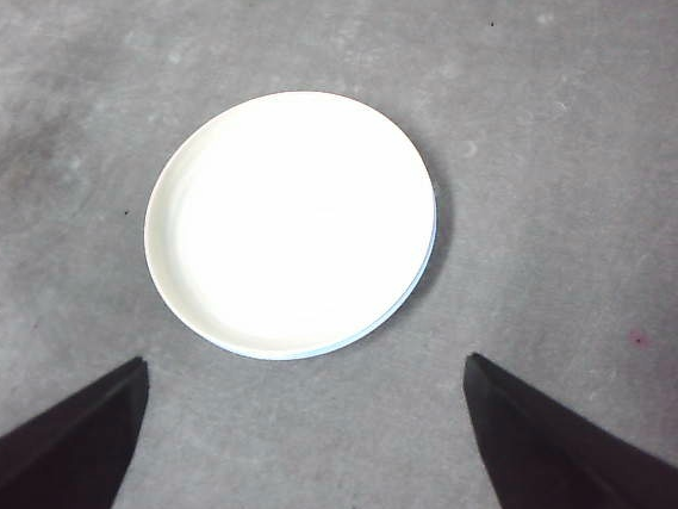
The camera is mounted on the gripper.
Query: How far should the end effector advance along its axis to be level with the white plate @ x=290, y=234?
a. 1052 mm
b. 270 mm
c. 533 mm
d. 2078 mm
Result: b. 270 mm
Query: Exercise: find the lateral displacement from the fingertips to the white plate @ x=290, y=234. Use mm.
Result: 12 mm to the left
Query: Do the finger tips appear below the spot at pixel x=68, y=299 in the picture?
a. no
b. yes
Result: b. yes
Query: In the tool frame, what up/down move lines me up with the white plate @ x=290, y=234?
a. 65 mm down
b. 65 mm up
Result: a. 65 mm down
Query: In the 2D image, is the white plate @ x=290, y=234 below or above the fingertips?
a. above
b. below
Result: a. above
